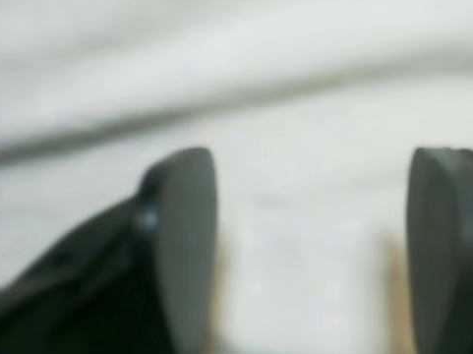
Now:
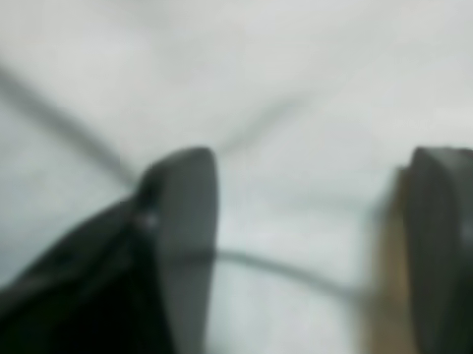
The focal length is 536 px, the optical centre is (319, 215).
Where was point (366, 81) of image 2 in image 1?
hidden
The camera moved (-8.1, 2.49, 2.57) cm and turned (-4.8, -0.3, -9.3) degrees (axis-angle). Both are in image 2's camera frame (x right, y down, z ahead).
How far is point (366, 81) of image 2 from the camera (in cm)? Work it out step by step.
Match in image 1: hidden, so can't triangulate
Depth ≈ 11.2 cm
